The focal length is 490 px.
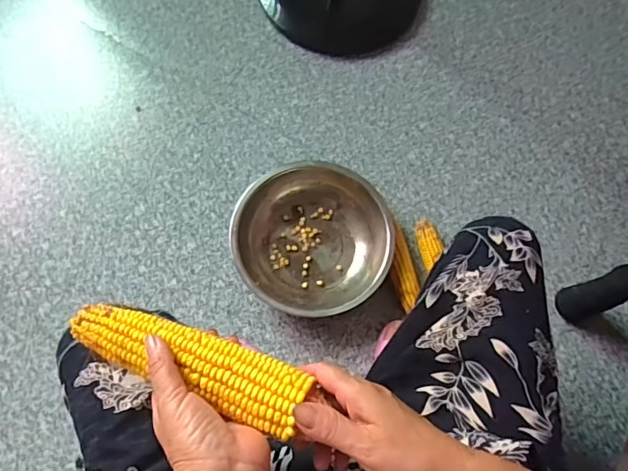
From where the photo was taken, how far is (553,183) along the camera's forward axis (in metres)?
1.01

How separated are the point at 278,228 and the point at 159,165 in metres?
0.28

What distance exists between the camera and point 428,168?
39.57 inches

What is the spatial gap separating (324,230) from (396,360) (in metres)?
0.44

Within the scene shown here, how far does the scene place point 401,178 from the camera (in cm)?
99.5

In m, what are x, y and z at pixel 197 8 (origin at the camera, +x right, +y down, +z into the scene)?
(-0.265, -0.514, 1.115)

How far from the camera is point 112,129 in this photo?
1.00 m

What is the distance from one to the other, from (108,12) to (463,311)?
40.90 inches

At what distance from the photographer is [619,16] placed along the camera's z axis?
116.9 centimetres

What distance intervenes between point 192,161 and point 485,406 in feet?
2.40

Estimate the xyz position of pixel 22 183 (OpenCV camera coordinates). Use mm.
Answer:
(-572, -103, 962)

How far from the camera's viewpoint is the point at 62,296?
88.8 cm

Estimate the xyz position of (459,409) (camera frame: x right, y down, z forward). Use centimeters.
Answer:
(14.3, 17.0, 48.0)

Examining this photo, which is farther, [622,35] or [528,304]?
[622,35]

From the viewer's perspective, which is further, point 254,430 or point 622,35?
point 622,35

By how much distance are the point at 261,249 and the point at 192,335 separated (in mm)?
539

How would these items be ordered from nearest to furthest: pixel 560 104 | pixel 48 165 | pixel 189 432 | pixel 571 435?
pixel 189 432 → pixel 571 435 → pixel 48 165 → pixel 560 104

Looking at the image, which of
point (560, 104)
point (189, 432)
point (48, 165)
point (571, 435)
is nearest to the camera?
point (189, 432)

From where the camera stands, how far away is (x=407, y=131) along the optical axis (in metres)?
1.03

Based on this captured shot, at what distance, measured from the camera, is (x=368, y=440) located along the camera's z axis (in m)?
0.31

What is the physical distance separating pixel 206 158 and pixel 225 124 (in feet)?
0.28

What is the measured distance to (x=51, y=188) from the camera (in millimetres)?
955
